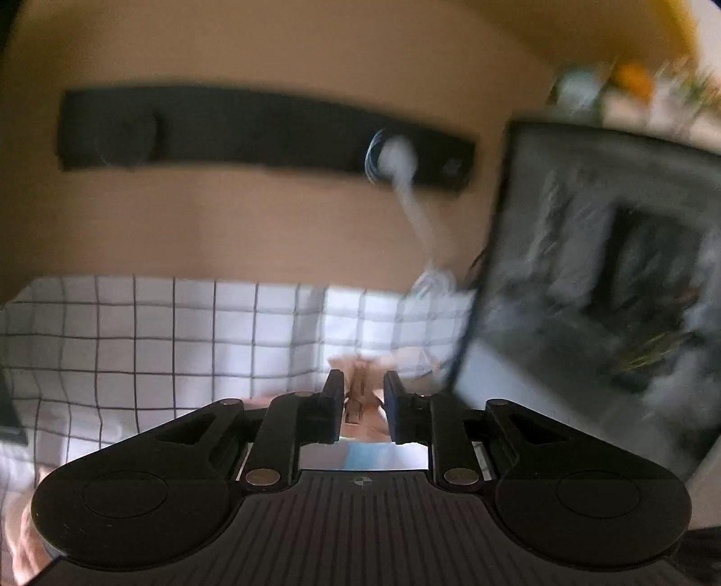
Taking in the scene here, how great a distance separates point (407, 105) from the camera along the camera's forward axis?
0.352m

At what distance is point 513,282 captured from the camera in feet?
1.231

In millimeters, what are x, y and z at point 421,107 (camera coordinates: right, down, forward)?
(71, -229, 360)

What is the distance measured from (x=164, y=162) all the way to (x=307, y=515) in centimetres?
33.5

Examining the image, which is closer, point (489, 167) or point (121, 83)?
point (121, 83)

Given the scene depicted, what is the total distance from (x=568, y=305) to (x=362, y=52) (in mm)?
358

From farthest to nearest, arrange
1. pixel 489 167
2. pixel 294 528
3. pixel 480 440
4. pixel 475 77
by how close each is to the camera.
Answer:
1. pixel 489 167
2. pixel 475 77
3. pixel 480 440
4. pixel 294 528

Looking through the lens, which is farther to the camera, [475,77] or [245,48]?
[475,77]

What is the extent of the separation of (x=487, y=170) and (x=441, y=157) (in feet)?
0.299

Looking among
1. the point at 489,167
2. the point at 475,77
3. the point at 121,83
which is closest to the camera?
the point at 121,83

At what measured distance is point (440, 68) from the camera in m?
0.348

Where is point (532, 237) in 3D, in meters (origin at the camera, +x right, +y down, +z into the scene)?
(0.191, -0.066, 0.344)

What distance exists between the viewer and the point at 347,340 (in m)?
0.419

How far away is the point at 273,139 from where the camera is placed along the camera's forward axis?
299mm

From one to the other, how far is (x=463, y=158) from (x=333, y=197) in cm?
18.4

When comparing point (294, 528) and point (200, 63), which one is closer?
point (294, 528)

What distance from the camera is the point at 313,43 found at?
28.4cm

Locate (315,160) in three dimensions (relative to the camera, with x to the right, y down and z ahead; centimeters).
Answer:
(-5.0, -14.2, 33.1)

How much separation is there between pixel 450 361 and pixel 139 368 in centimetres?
40.2

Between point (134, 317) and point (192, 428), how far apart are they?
311 millimetres

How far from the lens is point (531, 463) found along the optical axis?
0.195 feet

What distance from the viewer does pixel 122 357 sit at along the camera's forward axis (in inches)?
11.50

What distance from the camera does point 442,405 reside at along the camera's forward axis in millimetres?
93
